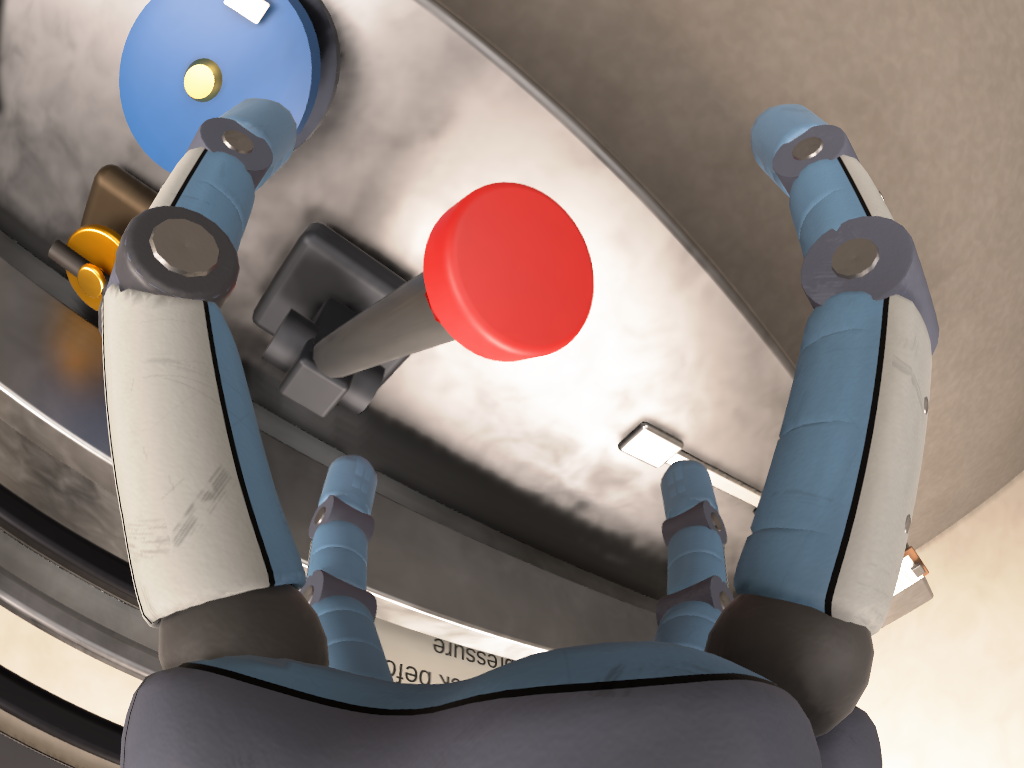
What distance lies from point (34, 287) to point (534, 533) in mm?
758

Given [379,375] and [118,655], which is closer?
[379,375]

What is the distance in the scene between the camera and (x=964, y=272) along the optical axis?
1421 mm

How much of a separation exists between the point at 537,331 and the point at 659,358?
0.424 meters

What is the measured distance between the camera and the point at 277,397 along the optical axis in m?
0.592

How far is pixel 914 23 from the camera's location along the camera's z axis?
0.892 meters

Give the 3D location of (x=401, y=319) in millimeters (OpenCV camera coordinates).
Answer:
(-52, -30, 237)

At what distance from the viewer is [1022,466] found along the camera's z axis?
7.720 feet

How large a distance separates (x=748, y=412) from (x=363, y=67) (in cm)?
59.5

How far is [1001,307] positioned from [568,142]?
7.757 feet

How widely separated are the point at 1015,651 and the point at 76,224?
175.67 inches

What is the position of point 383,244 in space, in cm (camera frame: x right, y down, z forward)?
(-12.3, -13.3, 47.2)

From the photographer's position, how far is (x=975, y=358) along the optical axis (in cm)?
170.0

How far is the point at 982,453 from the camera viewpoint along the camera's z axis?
2.181 metres

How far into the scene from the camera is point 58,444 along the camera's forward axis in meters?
0.345

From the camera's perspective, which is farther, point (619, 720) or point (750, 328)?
point (750, 328)

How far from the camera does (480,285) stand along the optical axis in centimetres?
16.7

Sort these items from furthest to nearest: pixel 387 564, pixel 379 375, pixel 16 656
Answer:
pixel 16 656
pixel 387 564
pixel 379 375

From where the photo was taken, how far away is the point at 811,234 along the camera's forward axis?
0.222ft

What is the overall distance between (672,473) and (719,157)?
1331mm

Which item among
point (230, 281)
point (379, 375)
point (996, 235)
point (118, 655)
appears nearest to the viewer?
point (230, 281)

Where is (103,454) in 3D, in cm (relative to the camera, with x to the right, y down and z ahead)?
(-36.5, 6.3, 35.8)

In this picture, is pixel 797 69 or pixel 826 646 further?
pixel 797 69
